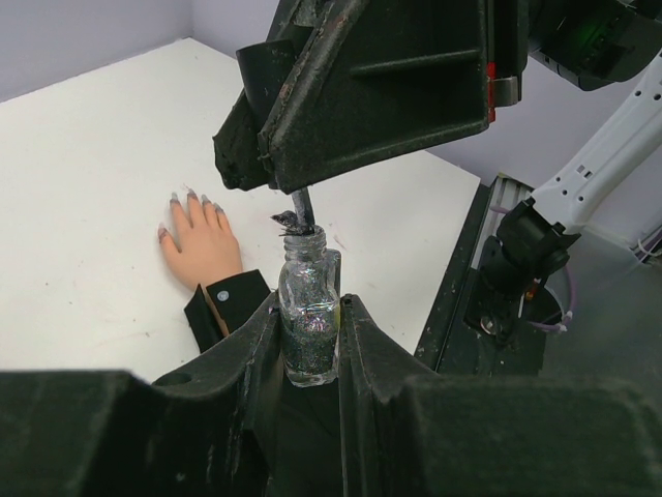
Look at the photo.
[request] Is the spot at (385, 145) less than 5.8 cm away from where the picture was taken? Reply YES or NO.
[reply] NO
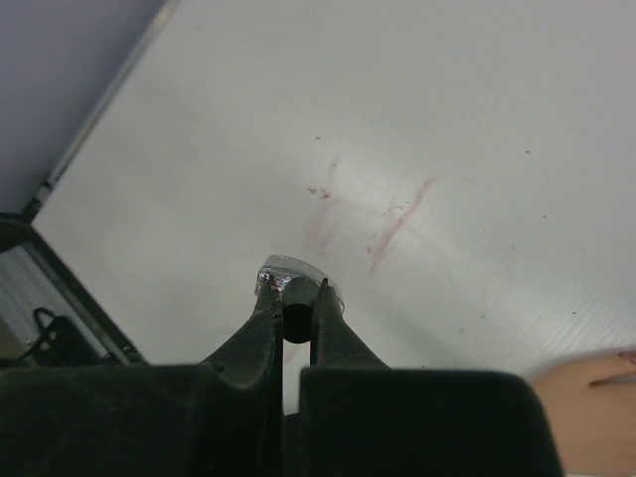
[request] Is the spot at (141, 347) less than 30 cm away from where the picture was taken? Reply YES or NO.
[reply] NO
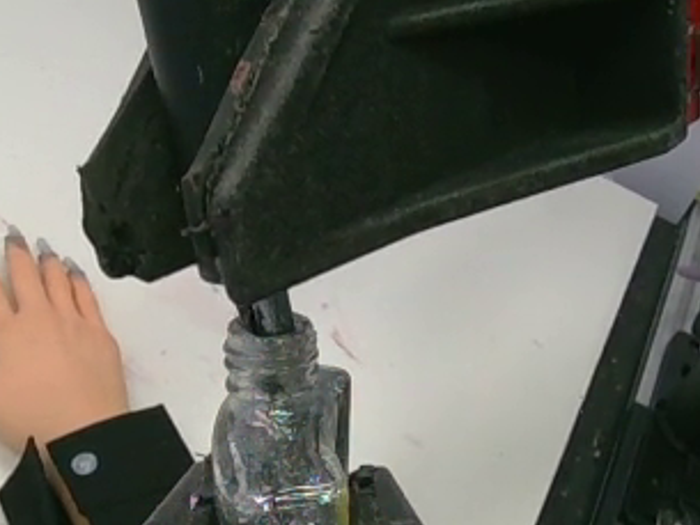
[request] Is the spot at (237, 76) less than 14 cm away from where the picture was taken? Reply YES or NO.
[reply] YES
